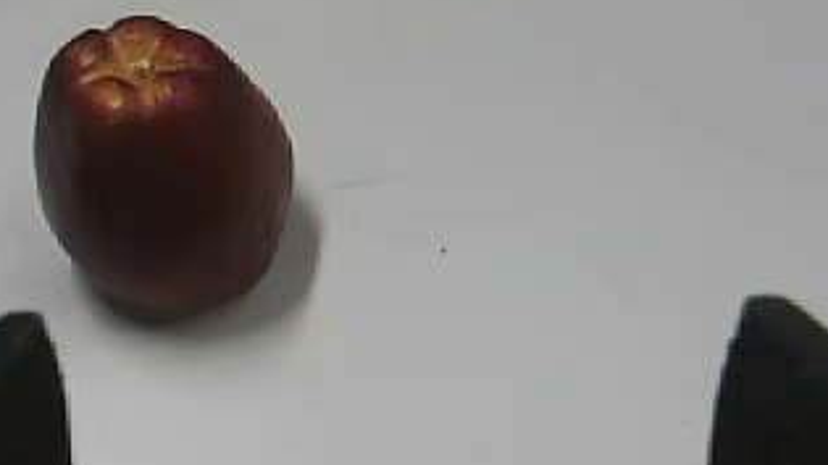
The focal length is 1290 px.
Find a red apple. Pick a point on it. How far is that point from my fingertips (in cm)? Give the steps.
Where the fingertips would meet: pixel (400, 411), depth ≈ 12.1 cm
Red apple: pixel (159, 143), depth ≈ 33.4 cm
Ahead = object depth - fingertip depth = 33.4 - 12.1 = 21.3 cm
Right of the fingertips ≈ -6.5 cm
Down from the fingertips ≈ -2.5 cm
Straight-line distance = sqrt(ahead^2 + right^2 + down^2) = sqrt(21.3^2 + (-6.5)^2 + (-2.5)^2) = 22.4 cm
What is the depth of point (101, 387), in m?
0.369
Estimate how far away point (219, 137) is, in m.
0.342
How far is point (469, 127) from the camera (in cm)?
43.2
